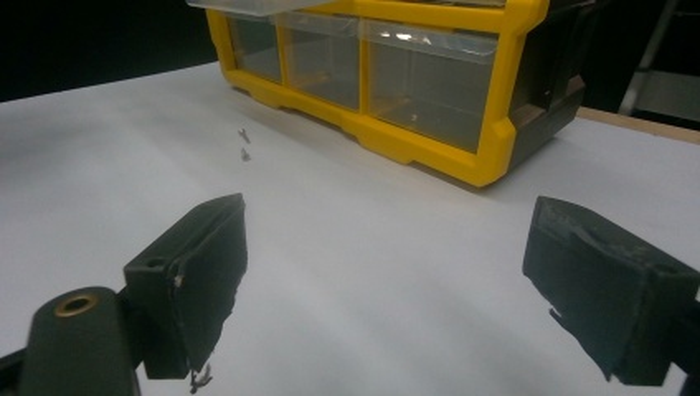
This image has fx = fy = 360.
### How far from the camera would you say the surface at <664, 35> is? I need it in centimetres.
Approximately 128 cm

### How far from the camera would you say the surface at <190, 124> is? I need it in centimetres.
Approximately 39 cm

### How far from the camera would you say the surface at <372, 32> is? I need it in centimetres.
Approximately 27 cm

